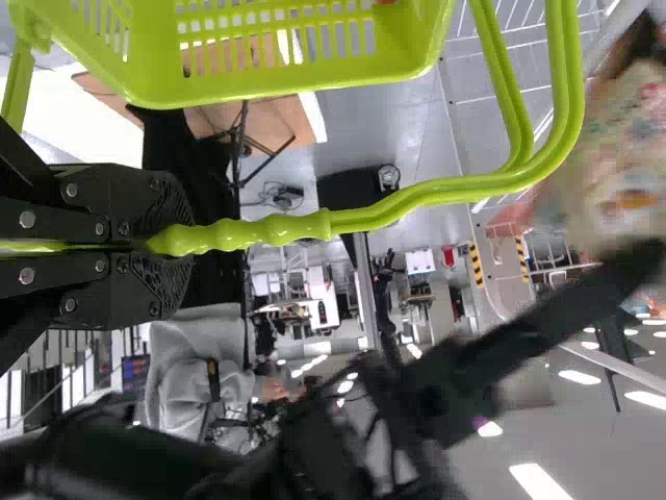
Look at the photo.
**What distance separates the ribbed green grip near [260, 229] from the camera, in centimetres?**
About 17.7 cm

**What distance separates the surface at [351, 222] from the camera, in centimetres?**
About 18.7 cm

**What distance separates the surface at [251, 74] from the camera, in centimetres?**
About 34.0 cm

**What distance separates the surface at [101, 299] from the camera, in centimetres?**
About 15.4 cm

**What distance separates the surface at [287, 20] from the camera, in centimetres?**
About 33.4 cm

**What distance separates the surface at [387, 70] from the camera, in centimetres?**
About 33.5 cm

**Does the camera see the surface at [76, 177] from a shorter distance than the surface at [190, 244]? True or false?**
True

